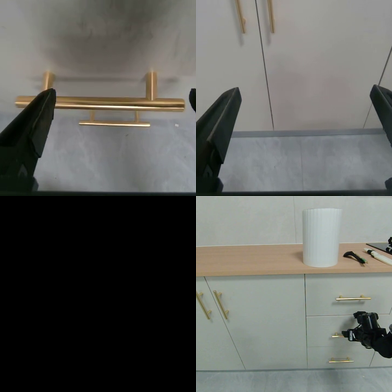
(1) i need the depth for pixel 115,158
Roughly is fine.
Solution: 21 inches
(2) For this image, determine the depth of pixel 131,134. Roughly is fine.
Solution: 22 inches
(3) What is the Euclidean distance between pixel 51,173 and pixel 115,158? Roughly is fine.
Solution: 8 inches
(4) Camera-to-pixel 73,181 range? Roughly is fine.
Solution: 21 inches
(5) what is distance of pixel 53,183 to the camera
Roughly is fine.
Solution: 22 inches
